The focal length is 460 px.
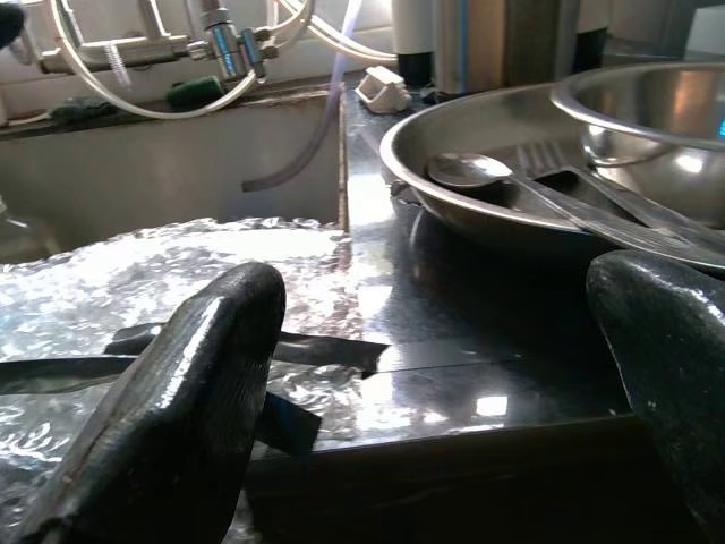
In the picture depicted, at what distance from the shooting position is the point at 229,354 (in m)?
0.069

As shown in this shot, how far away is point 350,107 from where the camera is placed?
408mm

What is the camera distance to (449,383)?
0.124 meters

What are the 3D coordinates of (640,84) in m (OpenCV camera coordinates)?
(0.128, -0.083, 0.202)

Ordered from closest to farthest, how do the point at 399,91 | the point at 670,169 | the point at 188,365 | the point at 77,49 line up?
the point at 188,365 → the point at 670,169 → the point at 399,91 → the point at 77,49

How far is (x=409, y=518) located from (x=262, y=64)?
36.8 cm

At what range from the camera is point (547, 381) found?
11.9cm

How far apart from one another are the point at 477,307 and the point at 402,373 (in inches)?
1.54

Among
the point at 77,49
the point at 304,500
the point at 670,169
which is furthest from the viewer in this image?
the point at 77,49

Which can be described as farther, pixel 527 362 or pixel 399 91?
pixel 399 91

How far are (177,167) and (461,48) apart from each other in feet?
1.274

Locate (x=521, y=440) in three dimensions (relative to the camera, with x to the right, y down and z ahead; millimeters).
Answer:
(39, 43, 108)

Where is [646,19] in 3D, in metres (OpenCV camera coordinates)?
(0.336, -0.290, 0.520)

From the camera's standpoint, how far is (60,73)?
1.689ft

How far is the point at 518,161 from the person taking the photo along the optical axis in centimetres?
23.4

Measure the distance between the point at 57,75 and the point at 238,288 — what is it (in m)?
0.642

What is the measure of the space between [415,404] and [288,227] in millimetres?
82

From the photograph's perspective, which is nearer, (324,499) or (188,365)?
(188,365)

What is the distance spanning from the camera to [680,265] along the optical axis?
0.081m

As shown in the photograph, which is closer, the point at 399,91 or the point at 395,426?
the point at 395,426

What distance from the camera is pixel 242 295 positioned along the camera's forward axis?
0.079 meters

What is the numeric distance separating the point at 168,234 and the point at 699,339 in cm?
15.5

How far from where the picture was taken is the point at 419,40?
1.380ft
